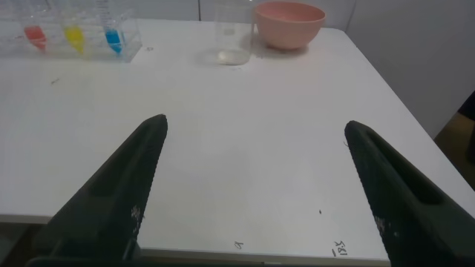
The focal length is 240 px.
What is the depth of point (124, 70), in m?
0.444
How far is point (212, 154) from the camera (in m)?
0.297
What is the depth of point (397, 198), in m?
0.080
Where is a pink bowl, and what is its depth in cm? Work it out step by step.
Pixel: (280, 28)
Edge pixels: (257, 25), (321, 25)
Size in pixels = 321 - 257 = 64 px
Real size ~ 12.6 cm
Distance = focal length * real size / size in pixels = 240 * 12.6 / 64 = 47.2 cm
